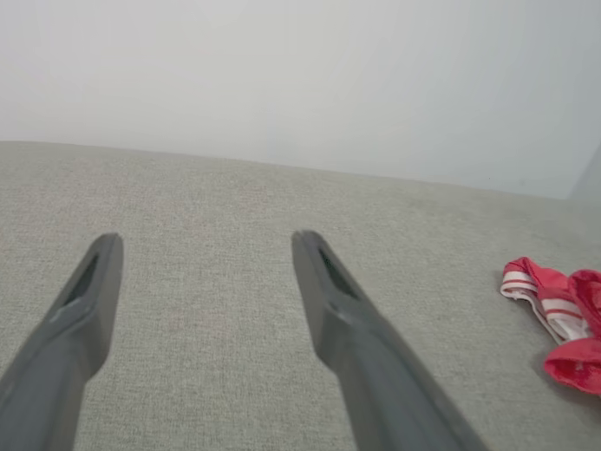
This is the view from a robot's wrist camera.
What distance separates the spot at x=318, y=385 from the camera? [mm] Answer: The camera is 278 mm from the spot at x=318, y=385.
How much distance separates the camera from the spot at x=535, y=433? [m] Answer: It's 0.296 m away.
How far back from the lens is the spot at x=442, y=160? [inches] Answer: That's 31.7 in.
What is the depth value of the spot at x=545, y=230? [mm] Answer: Somewhere near 524 mm.
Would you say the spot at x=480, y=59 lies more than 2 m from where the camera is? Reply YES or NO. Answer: NO
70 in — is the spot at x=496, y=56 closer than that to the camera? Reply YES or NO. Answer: YES
